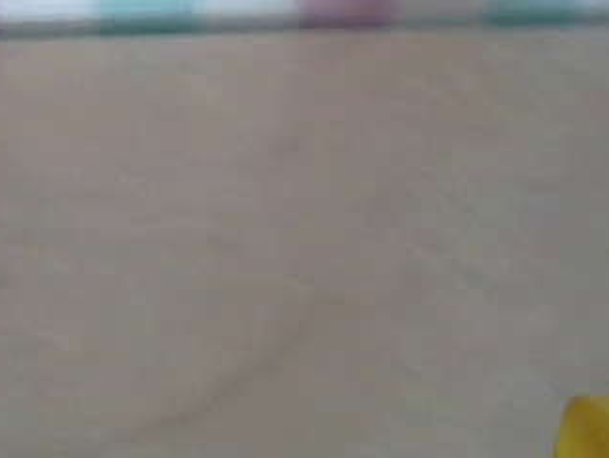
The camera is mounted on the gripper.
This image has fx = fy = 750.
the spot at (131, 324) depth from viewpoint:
17.3 inches.
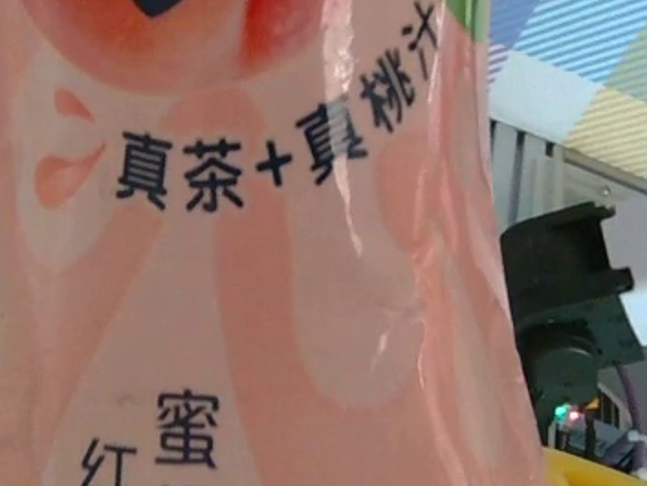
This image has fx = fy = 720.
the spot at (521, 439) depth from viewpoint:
2.8 inches.
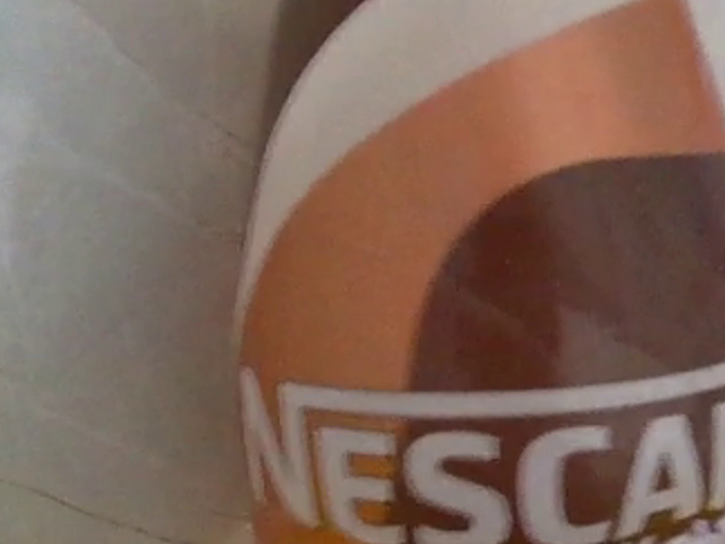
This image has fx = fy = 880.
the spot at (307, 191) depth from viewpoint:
2.8 inches.
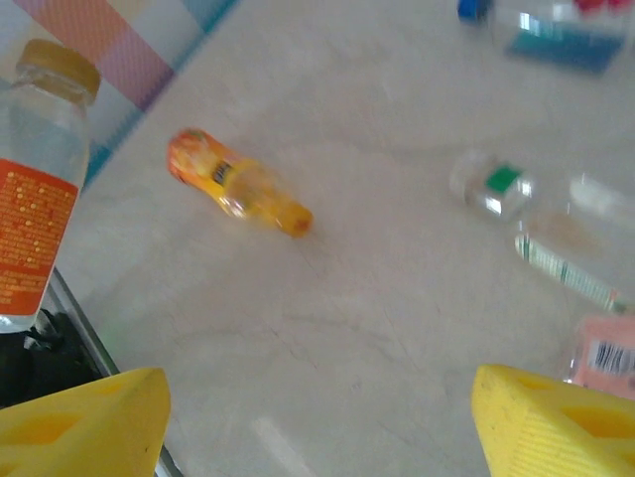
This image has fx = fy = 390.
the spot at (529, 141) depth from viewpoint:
13.1 inches.
